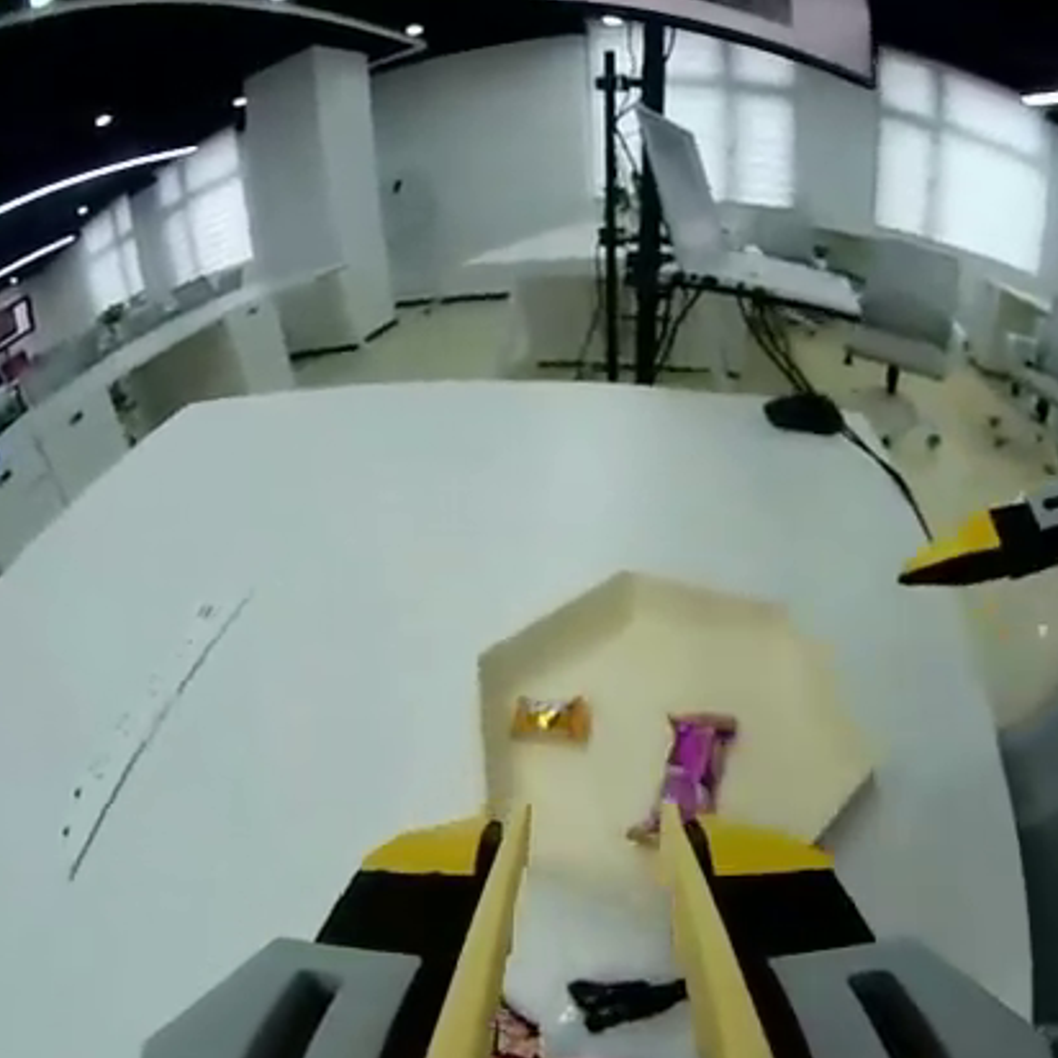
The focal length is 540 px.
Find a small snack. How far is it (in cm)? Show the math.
Pixel: (537, 720)
Edge pixels: (514, 719), (589, 719)
Apparent size = 589 - 514 = 75 px
Physical size ~ 4.1 cm
Depth = focal length * physical size / apparent size = 540 * 4.1 / 75 = 29.5 cm
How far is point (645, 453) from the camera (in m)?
0.536
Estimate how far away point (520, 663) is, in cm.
31.4
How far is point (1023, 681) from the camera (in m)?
1.209
